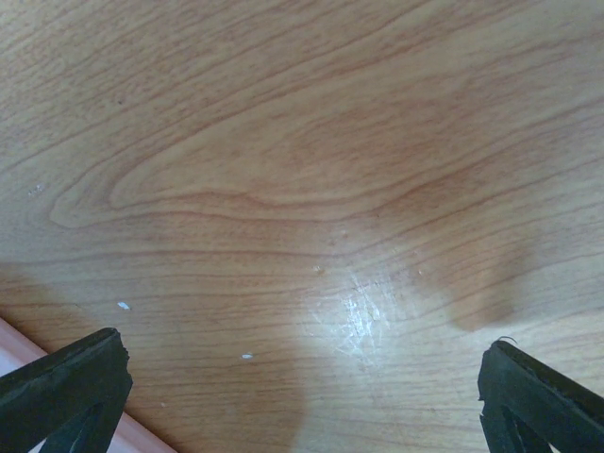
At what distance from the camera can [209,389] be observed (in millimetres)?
138

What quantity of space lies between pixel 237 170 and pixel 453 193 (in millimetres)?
58

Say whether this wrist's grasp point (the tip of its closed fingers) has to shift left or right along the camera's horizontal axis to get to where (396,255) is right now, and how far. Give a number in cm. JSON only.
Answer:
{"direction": "right", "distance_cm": 2.5}

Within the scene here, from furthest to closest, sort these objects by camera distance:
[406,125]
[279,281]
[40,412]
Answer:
1. [279,281]
2. [406,125]
3. [40,412]

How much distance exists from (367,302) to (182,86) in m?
0.080

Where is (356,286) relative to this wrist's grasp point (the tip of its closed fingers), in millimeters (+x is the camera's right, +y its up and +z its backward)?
(15, 16, -13)

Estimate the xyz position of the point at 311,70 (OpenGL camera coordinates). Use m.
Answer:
(0.002, 0.038, -0.090)

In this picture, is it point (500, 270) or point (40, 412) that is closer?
point (40, 412)

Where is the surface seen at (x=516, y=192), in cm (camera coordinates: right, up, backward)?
(5.2, 0.8, -9.0)

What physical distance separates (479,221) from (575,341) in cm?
4.5

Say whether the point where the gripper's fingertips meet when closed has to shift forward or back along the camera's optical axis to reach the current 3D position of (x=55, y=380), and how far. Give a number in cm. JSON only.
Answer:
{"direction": "back", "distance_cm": 2.3}

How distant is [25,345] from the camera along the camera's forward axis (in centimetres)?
13.9

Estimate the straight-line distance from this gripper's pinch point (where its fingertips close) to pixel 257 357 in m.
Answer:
0.037

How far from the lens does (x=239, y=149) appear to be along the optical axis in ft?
0.332

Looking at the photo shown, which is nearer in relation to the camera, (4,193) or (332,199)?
(332,199)

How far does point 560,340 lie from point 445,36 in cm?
8.6

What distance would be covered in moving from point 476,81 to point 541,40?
0.014 m

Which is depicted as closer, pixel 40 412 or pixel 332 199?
pixel 40 412

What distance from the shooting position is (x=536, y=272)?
0.096 metres

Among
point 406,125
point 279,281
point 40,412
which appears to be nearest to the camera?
point 40,412

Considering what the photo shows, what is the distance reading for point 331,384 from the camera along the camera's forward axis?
0.124m

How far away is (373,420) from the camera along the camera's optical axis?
0.126m

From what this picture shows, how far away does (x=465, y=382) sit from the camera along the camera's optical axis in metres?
0.113

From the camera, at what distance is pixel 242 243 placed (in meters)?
0.112

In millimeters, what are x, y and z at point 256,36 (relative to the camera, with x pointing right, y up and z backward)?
(-11, 46, -89)

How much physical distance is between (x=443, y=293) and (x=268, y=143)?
64 millimetres

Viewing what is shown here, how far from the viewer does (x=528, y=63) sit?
80 millimetres
